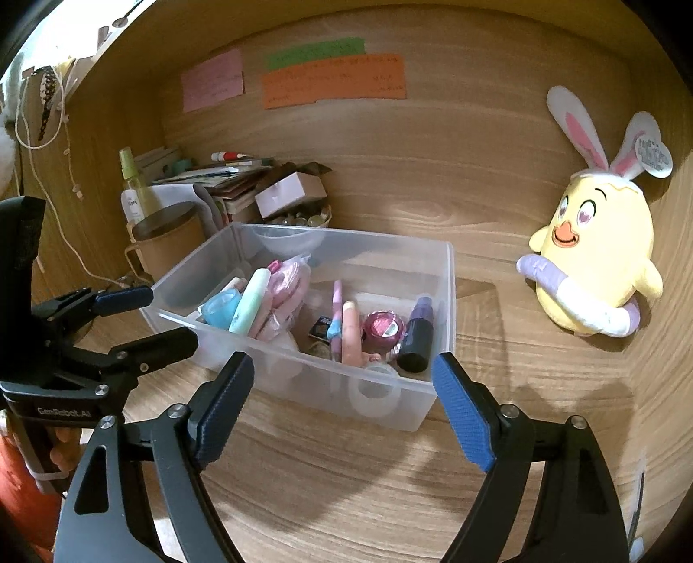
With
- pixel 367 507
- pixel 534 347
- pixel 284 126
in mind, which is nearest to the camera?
pixel 367 507

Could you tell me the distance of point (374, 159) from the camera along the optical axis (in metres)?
0.32

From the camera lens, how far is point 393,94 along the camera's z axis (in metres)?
0.26

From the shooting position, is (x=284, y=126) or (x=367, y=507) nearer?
(x=367, y=507)

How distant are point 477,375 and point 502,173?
9.61 inches

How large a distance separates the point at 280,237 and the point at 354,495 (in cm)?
25.9

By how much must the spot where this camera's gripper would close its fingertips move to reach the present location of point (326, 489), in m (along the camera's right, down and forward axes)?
(-0.011, 0.098, 0.013)

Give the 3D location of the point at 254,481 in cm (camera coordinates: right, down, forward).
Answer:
(-6.1, 13.7, 14.5)

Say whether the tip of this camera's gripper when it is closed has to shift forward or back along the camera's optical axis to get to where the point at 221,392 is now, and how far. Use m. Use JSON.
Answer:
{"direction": "back", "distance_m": 0.050}

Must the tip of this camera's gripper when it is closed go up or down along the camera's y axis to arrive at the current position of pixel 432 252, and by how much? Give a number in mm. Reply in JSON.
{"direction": "up", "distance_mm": 70}

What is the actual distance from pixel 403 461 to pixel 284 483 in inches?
3.31

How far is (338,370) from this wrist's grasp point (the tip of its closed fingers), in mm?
13

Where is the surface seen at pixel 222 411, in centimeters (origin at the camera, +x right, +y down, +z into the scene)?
(-3.9, 4.0, 7.5)

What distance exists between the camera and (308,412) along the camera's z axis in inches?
7.54

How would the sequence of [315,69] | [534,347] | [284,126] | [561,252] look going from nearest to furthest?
[561,252] → [534,347] → [315,69] → [284,126]

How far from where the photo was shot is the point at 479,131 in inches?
9.85

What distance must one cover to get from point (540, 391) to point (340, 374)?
186mm

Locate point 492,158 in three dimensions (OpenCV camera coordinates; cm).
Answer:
(18.7, -16.0, 26.3)

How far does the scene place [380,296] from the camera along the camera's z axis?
29.5cm

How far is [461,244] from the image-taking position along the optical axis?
1.136 ft

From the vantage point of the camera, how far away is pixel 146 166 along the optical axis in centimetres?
32.4

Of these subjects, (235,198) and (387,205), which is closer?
(235,198)

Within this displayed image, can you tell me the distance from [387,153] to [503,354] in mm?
272

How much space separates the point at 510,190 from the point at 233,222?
0.35 meters

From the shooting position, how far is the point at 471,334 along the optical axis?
0.24 metres

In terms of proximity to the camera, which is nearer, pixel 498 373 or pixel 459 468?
pixel 459 468

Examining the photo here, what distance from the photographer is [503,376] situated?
7.72 inches
